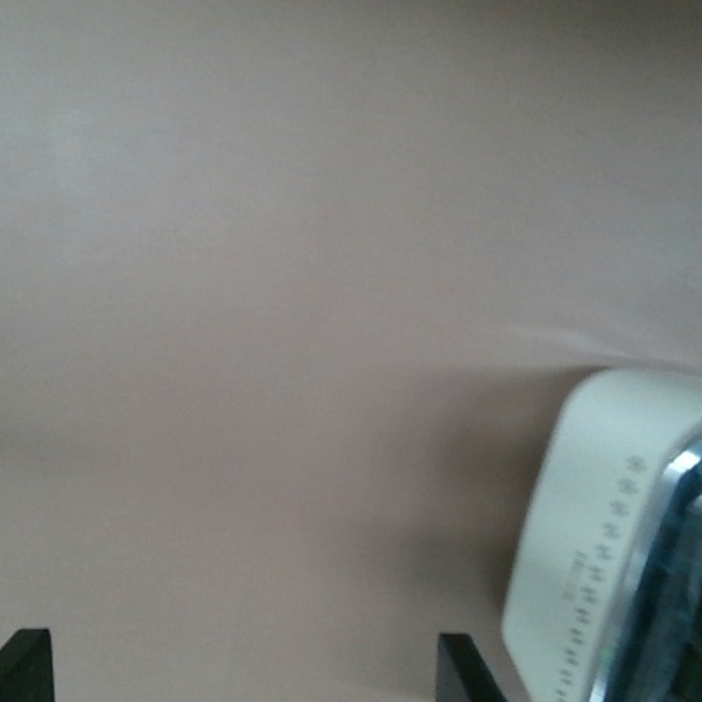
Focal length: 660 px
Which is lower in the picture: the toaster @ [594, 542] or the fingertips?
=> the fingertips
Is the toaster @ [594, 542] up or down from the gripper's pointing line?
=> down
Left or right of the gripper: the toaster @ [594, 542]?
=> right
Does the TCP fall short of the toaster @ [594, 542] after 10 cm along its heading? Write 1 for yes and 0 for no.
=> 1
